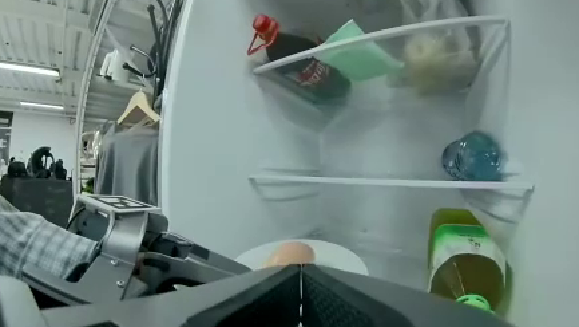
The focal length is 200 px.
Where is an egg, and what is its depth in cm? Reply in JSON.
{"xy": [290, 252], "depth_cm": 19.9}
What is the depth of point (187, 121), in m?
0.259
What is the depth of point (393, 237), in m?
0.482
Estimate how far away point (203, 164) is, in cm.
28.4
